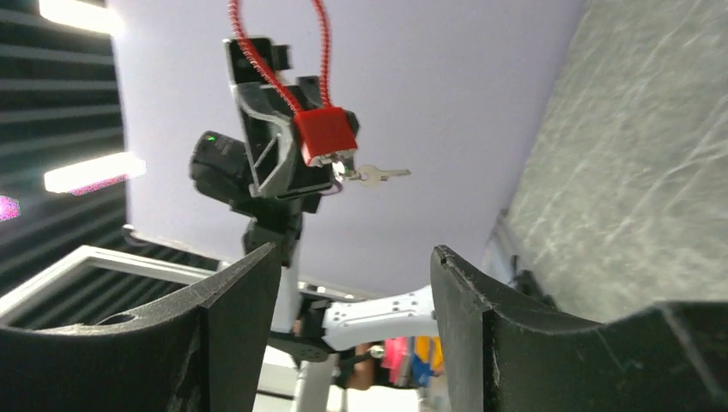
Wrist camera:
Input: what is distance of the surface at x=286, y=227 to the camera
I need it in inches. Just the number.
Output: 16.7
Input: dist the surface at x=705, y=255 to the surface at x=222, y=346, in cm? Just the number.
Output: 37.9
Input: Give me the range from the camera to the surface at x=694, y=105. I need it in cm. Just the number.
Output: 34.7
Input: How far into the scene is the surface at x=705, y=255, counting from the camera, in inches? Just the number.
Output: 12.0
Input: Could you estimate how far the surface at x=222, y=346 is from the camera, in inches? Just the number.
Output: 3.6
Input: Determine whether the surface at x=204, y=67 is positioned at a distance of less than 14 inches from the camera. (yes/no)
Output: No
